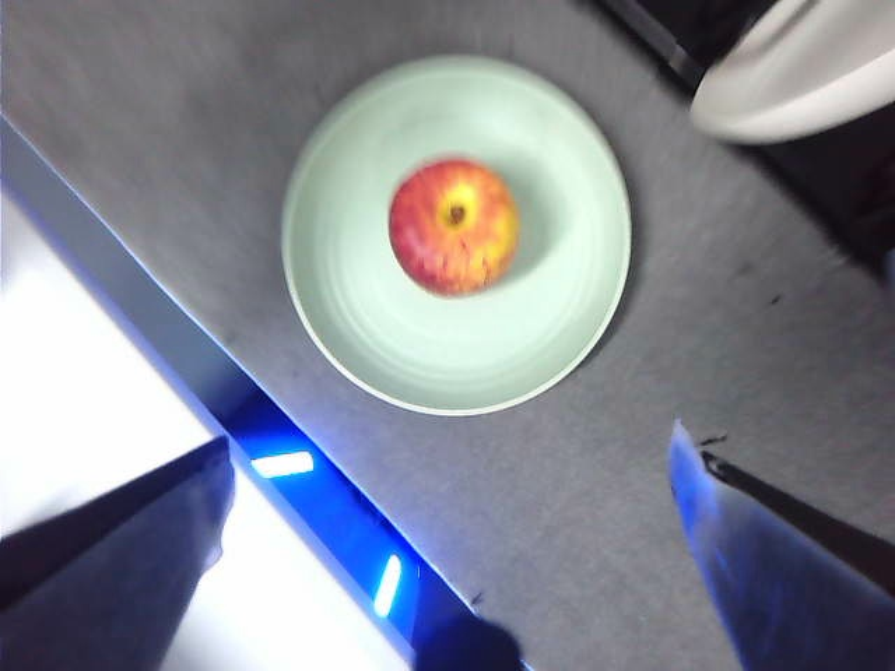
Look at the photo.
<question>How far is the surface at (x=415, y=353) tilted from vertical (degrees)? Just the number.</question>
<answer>84</answer>
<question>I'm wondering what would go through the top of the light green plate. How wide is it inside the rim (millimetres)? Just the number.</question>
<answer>193</answer>
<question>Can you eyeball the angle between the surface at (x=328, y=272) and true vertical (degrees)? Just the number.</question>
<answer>64</answer>
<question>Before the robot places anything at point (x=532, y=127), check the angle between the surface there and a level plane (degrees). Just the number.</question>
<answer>36</answer>
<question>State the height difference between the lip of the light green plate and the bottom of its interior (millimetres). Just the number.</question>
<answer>20</answer>
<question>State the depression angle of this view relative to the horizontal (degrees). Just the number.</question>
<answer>85</answer>
